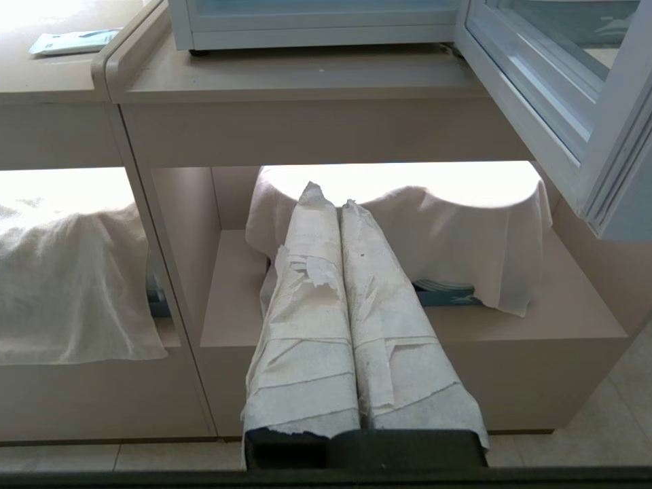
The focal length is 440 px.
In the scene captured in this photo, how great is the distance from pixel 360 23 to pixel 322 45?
0.195 ft

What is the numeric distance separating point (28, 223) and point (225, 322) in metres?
0.406

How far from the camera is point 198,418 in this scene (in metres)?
0.995

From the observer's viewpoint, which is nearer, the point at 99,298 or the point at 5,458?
the point at 99,298

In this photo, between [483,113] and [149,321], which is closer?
[483,113]

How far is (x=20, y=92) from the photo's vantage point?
47.2 cm

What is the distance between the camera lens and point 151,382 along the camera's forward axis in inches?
34.82

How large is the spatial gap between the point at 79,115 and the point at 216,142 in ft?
0.530

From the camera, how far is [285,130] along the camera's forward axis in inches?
20.88

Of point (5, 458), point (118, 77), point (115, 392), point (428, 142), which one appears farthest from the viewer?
point (5, 458)

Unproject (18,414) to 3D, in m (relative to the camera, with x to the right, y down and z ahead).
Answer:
(-0.690, 0.383, 0.941)

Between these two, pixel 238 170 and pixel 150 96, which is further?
pixel 238 170

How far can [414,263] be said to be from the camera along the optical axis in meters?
0.817

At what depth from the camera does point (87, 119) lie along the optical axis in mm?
505

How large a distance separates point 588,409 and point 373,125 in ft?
3.598

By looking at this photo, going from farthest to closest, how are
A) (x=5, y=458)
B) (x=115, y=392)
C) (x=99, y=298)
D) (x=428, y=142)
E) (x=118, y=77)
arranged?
(x=5, y=458) > (x=115, y=392) > (x=99, y=298) > (x=428, y=142) > (x=118, y=77)

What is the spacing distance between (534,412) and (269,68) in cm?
99.1

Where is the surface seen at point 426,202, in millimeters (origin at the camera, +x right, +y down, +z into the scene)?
(170, -73, 764)

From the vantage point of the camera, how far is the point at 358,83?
0.503 metres

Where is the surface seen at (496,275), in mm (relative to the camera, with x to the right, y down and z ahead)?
(300, 54, 797)

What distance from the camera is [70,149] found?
0.530 m

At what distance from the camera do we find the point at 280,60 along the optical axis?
1.792ft

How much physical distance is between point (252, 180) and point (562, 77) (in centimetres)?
74.6
